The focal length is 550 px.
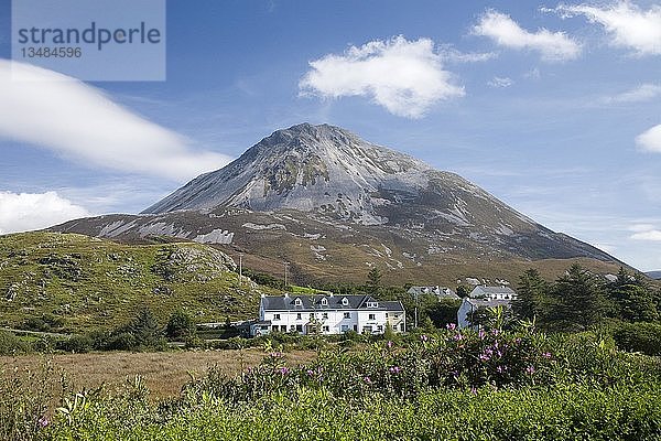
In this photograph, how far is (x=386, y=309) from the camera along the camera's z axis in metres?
73.8

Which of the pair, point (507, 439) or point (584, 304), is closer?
point (507, 439)

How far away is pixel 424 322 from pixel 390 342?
63288 millimetres

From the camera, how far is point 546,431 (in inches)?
199

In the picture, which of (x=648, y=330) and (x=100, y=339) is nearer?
(x=648, y=330)

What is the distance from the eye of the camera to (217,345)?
49406 millimetres

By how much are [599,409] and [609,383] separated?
2519mm

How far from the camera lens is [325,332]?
70.2 m

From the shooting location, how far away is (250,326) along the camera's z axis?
6662 cm

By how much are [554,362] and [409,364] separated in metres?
2.05

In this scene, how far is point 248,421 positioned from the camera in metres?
5.21

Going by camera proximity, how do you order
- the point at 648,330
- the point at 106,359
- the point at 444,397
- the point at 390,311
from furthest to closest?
the point at 390,311
the point at 106,359
the point at 648,330
the point at 444,397

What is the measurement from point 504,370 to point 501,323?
1.33 m

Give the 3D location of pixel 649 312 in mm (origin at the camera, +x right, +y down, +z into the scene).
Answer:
(30469, 8788, 53000)

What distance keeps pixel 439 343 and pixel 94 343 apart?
4540 centimetres

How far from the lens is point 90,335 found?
1954 inches

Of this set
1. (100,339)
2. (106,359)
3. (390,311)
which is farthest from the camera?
(390,311)

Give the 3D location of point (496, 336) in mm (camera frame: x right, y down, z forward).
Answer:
(2524, 1769, 8445)

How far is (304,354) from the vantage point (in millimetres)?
33656

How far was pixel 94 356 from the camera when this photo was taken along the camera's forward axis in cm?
3750

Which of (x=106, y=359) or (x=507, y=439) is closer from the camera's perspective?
(x=507, y=439)

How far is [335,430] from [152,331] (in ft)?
159

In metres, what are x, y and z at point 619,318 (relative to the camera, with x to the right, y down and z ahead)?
(28.41, 9.58, 54.50)
